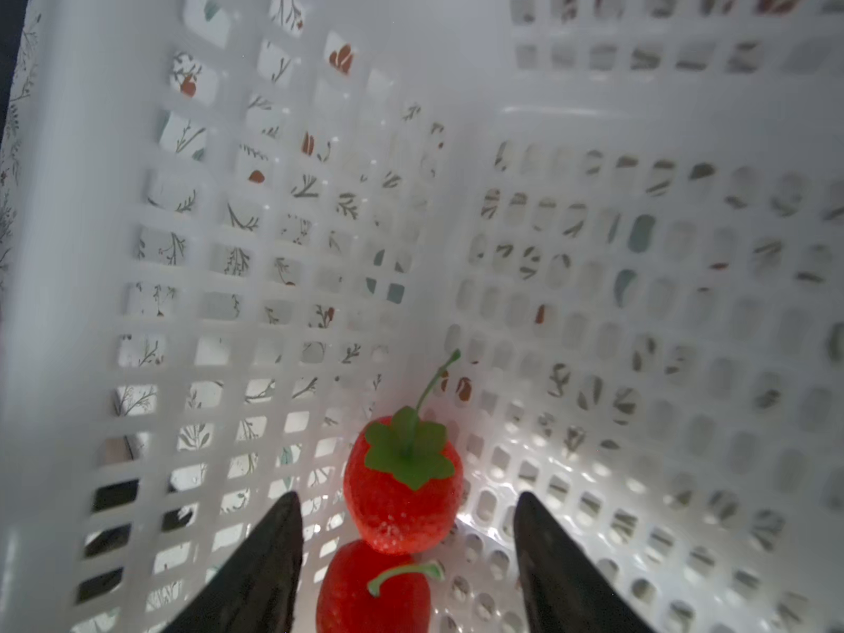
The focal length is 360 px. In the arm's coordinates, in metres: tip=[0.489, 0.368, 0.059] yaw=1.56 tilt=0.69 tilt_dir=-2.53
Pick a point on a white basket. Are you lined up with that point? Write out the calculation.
White basket: pixel (57, 274)
Going straight down, the gripper lands at: (438, 489)
Gap right in the image ≈ -0.038 m
Gap up in the image ≈ 0.054 m
Image right, in the arm's axes = (cos(yaw), sin(yaw)) = (cos(1.56), sin(1.56)) = (0.011, 1.000)
Image up, in the arm's axes = (-sin(yaw), cos(yaw)) = (-1.000, 0.011)
Move = gap right × image right + gap up × image up = -0.038 × (0.011, 1.000) + 0.054 × (-1.000, 0.011) = (-0.054, -0.037) m
New position = tip + move = (0.489, 0.368) + (-0.054, -0.037) = (0.435, 0.331) m
Distance to move = √((-0.054)² + (-0.037)²) = 0.065 m
Lined up (within 0.02 m)? 0.065 ≥ 0.02, so no
